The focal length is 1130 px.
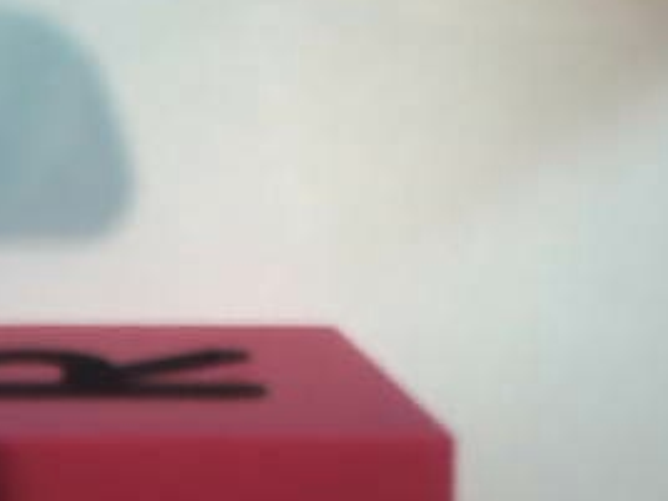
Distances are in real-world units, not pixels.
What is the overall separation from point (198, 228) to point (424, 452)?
0.176 ft

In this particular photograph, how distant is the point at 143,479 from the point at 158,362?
0.099ft

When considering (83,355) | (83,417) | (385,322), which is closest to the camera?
(83,417)

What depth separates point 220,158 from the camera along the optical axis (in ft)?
0.42

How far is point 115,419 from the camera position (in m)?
0.09

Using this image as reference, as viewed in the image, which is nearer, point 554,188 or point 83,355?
point 83,355

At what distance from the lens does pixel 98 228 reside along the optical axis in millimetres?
127

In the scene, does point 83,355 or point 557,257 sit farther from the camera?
point 557,257

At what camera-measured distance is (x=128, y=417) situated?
86 millimetres

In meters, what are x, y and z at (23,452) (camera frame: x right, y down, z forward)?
(-0.022, 0.014, 0.078)

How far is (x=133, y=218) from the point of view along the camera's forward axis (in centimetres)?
12.8

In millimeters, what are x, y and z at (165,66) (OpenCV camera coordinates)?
(-19, -21, 127)

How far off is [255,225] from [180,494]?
53mm

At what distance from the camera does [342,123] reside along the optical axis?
131 mm

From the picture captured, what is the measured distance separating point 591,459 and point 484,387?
16 mm

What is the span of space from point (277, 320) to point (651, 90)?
0.05 m

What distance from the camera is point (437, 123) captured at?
13.3cm

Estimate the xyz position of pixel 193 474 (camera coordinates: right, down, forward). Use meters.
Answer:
(-0.010, 0.016, 0.081)

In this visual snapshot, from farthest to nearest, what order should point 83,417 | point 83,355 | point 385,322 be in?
point 385,322, point 83,355, point 83,417

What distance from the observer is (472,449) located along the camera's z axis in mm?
136

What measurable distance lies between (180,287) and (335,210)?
20 mm

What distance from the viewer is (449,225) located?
13.4 cm
